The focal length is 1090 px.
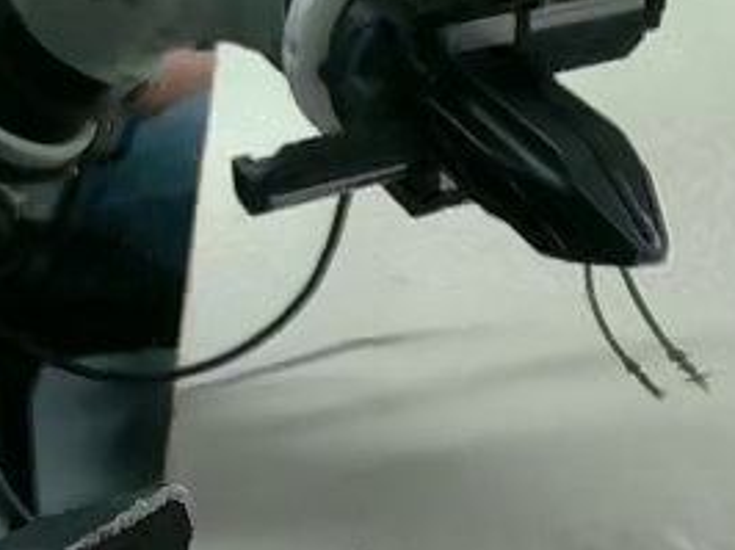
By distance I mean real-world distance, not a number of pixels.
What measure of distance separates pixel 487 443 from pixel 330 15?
19.0cm

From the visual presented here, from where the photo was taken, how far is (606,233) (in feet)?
0.821

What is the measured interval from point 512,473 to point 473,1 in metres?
0.192

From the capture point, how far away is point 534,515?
15.22 inches

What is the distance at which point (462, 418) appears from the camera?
1.423 feet

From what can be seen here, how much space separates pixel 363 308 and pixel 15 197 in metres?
0.159

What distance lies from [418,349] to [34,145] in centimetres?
17.4

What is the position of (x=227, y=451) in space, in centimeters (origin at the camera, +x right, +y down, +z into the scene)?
(-5.7, 7.3, 44.7)

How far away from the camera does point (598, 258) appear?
25.6 cm

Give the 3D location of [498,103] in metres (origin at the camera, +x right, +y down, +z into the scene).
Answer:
(0.032, -0.041, 0.268)

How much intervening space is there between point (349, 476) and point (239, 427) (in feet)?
0.198

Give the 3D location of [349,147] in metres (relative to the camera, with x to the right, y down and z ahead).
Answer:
(-0.004, -0.032, 0.290)

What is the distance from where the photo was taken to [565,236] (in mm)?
258

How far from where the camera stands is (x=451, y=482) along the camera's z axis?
16.10 inches

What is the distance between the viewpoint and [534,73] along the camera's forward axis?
280 mm

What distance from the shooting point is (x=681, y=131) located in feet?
1.824

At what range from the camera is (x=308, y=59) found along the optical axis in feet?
0.993
